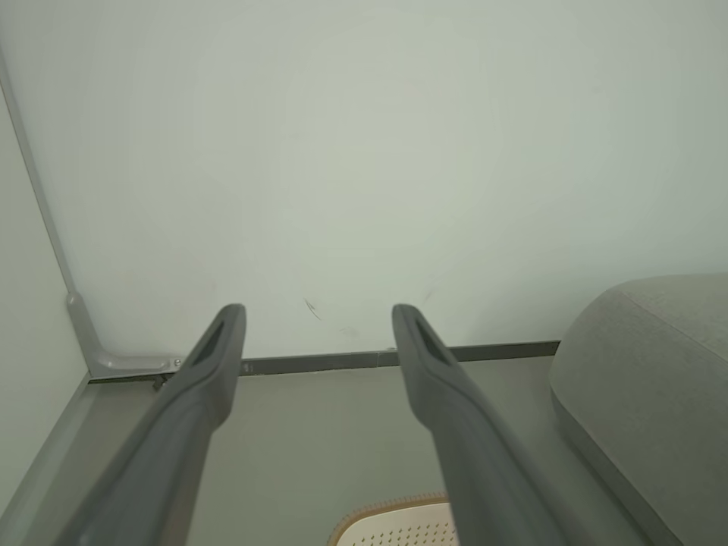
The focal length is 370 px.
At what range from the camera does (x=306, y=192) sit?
728 mm

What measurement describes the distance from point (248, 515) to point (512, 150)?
2.717 ft

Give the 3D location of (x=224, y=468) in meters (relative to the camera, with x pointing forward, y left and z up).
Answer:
(0.639, 0.259, -0.365)

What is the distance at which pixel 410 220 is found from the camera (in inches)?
31.08

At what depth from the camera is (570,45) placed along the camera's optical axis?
691 mm

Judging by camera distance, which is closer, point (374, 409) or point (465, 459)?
point (465, 459)

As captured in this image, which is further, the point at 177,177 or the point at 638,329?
the point at 177,177

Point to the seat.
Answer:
(691, 379)

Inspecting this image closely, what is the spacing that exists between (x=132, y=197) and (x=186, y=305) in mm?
251

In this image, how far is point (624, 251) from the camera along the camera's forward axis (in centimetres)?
91.1

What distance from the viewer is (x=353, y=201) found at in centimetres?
75.2

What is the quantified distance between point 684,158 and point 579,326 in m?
0.474

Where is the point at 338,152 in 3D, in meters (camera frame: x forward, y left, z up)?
(0.708, 0.050, 0.229)

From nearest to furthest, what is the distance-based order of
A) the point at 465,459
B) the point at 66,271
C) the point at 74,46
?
the point at 465,459 → the point at 74,46 → the point at 66,271

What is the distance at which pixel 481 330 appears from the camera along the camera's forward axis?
3.106 ft

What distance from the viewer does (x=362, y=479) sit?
25.64 inches

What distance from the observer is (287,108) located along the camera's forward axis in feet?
2.172

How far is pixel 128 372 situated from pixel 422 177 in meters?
0.752
